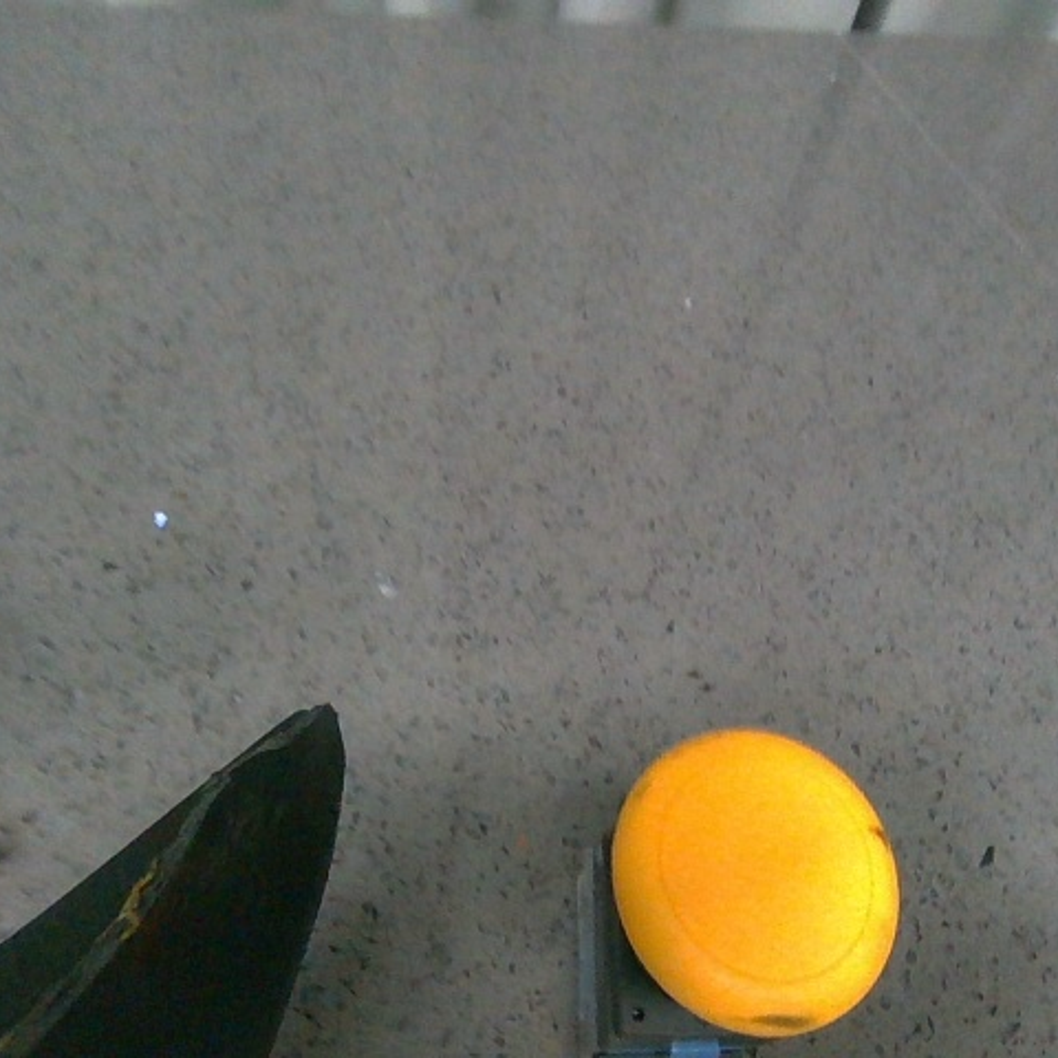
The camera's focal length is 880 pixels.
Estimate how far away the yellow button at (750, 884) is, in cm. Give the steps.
Real size: about 3.5 cm
Endpoints: (624, 927), (887, 839)
Size in pixels = sqrt((887 - 624)^2 + (927 - 839)^2) = 277 px
Distance = focal length * real size / size in pixels = 880 * 3.5 / 277 = 11.1 cm
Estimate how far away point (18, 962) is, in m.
0.063
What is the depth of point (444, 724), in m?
0.195
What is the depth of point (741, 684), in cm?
21.3
